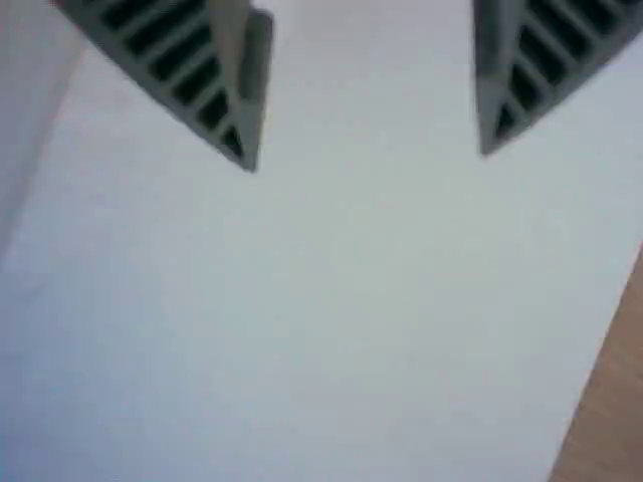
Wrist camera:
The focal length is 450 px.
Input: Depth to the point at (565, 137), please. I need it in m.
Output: Roughly 0.201 m.
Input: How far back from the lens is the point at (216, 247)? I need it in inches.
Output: 8.5 in from the camera.
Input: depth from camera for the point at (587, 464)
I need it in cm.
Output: The point at (587, 464) sits about 19.3 cm away.
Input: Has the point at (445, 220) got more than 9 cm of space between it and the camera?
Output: yep
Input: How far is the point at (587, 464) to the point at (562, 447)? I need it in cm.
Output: Looks like 1.2 cm.
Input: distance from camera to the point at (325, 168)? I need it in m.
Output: The depth is 0.211 m.
